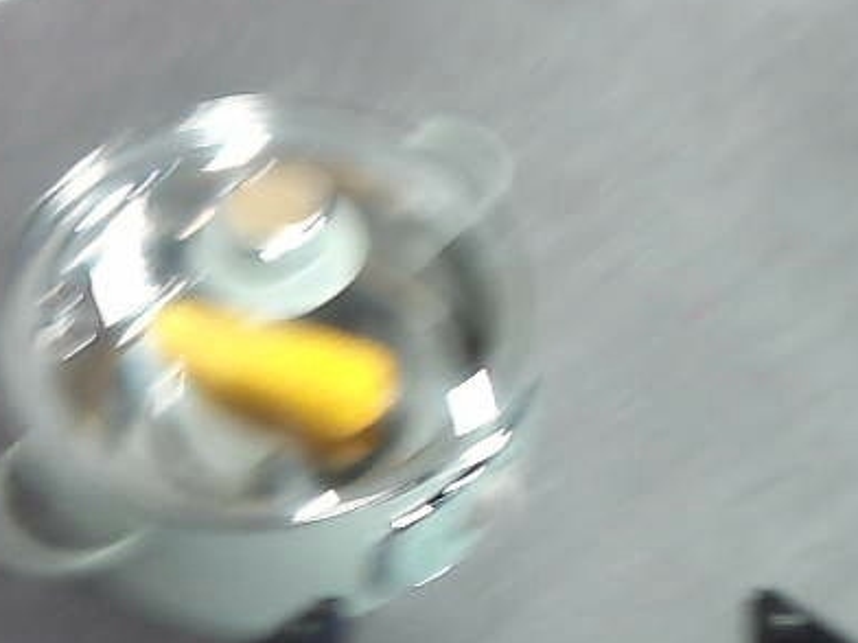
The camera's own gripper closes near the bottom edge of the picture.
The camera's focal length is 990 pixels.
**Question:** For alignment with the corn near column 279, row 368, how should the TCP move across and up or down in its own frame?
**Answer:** left 0.132 m / down 0.074 m

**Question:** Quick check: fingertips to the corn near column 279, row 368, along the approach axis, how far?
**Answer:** 0.355 m

